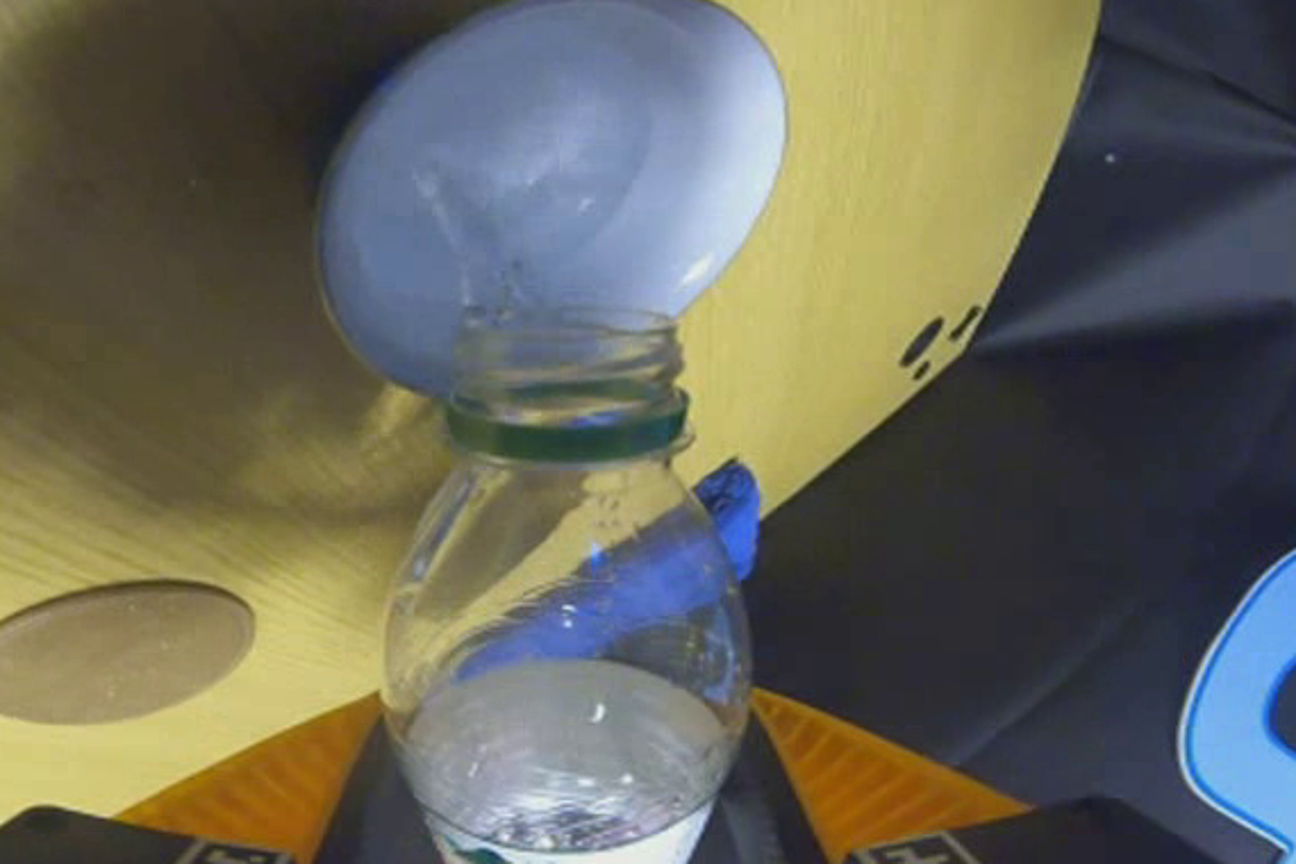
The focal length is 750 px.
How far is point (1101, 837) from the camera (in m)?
0.069
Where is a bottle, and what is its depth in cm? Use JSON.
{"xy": [565, 692], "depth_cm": 10.6}
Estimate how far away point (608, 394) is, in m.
0.097
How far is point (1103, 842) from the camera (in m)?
0.067
